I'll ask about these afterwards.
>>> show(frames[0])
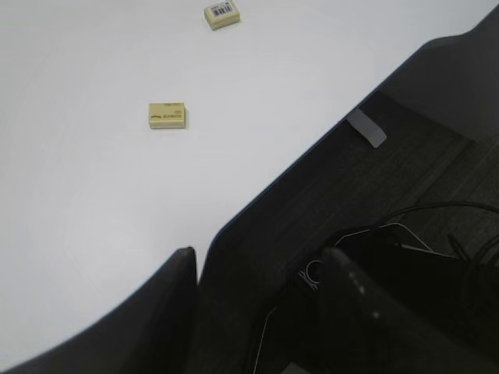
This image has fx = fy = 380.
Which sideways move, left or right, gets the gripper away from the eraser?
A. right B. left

A

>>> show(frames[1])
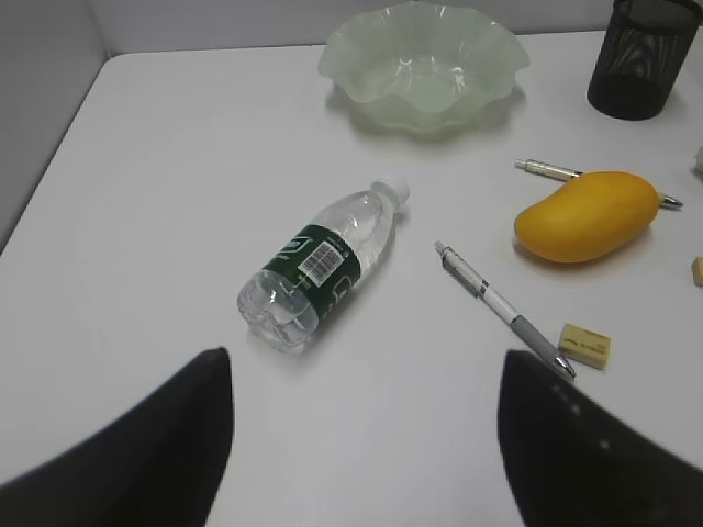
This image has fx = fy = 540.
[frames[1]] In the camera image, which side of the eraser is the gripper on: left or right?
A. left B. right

A

